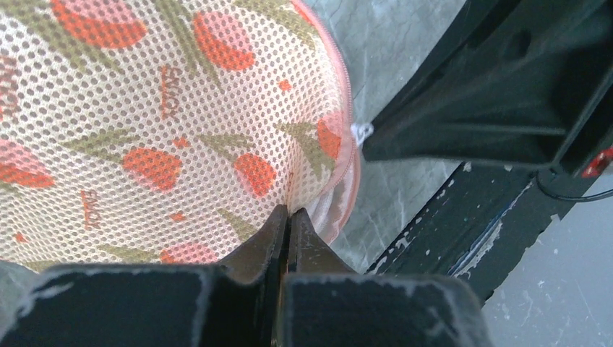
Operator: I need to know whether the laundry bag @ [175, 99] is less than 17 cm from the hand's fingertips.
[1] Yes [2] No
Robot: [1] Yes
